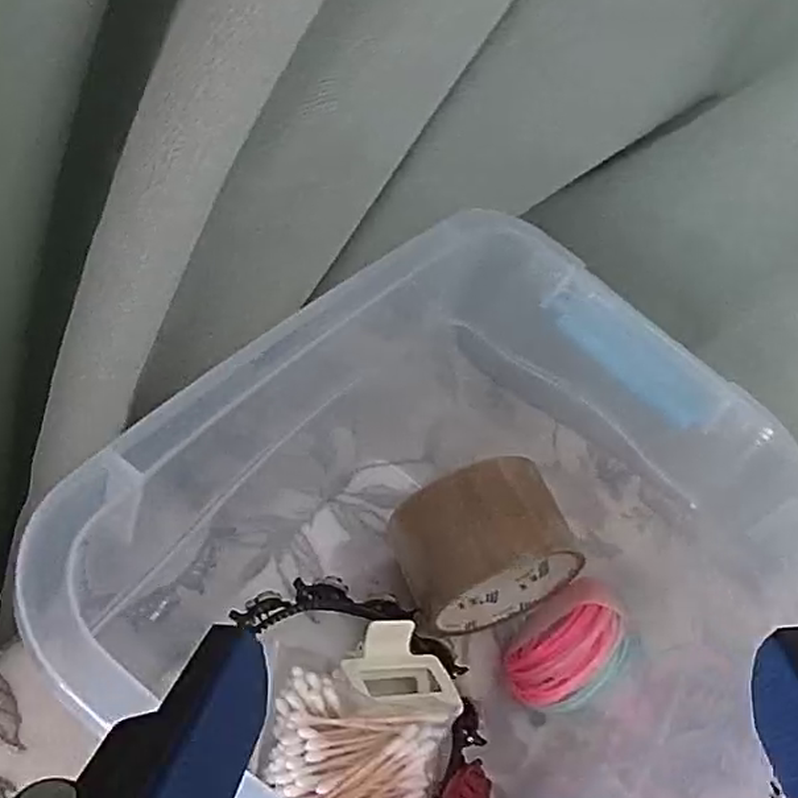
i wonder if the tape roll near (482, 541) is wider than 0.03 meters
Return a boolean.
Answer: True
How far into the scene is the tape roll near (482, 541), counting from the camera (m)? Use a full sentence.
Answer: The z-distance from the camera to the tape roll near (482, 541) is 0.317 meters.
